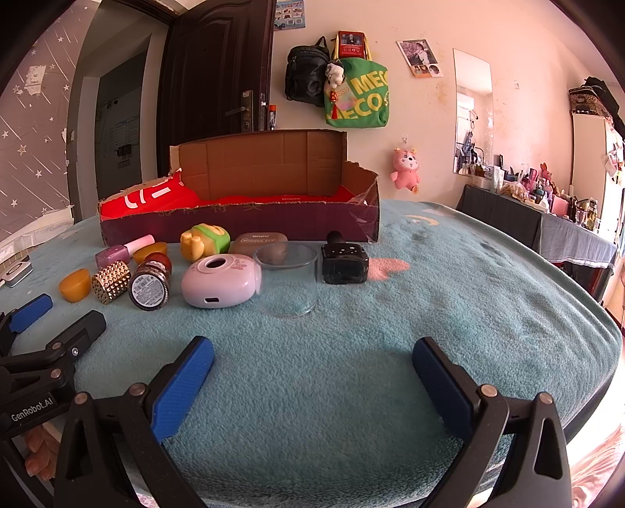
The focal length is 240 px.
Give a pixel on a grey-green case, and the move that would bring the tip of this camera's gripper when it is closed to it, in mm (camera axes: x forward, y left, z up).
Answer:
[258,242], offset (65, 47, 60)

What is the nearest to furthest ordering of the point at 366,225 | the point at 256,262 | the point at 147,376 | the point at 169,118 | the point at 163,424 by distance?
the point at 163,424, the point at 147,376, the point at 256,262, the point at 366,225, the point at 169,118

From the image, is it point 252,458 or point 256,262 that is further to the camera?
point 256,262

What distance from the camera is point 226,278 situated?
0.14m

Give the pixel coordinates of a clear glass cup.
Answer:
[287, 283]

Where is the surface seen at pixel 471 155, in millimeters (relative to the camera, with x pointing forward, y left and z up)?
(1100, -963, 704)

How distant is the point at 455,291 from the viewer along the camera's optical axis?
15.9 cm

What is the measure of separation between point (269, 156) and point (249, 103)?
0.64 meters

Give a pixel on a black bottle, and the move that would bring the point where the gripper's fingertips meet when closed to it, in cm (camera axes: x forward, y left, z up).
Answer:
(344, 260), offset (3.7, -2.1, 4.4)

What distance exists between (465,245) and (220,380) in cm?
29.0

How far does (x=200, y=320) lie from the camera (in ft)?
0.42

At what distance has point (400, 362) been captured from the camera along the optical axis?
102 millimetres

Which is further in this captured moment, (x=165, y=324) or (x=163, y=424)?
(x=165, y=324)

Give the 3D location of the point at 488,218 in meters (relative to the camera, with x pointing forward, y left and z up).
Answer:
(0.964, -0.893, 0.269)

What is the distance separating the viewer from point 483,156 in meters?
1.09

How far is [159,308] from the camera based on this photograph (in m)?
0.14

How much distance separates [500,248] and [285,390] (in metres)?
0.33

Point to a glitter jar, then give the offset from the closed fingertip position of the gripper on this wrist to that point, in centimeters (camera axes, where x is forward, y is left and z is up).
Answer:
(150, 285), offset (0.1, 10.7, 2.7)

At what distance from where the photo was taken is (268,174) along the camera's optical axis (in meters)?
0.45

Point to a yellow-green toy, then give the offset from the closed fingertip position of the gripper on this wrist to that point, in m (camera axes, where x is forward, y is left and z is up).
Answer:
(205, 240), offset (0.053, 0.090, 0.061)

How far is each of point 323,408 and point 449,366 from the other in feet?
0.17

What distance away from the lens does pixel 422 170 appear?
3.878ft
